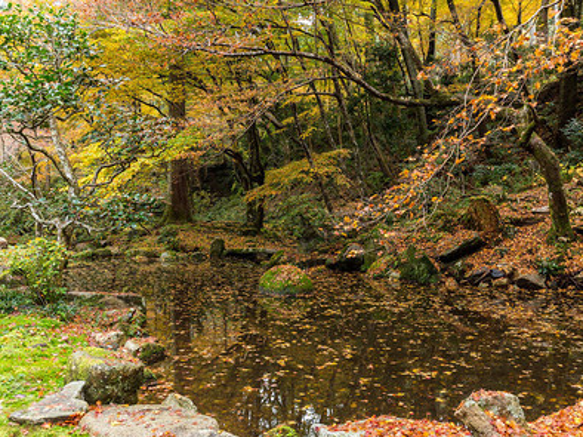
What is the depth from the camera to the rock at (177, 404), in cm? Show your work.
Opposite edges: (165, 398), (197, 409)
Physical span across the line of sight ≈ 36.2 cm
Span in the image = sqrt((197 - 165)^2 + (409 - 398)^2) = 34 px
Focal length ≈ 400 px
Depth = focal length * physical span / span in the image = 400 * 36.2 / 34 = 425.9 cm
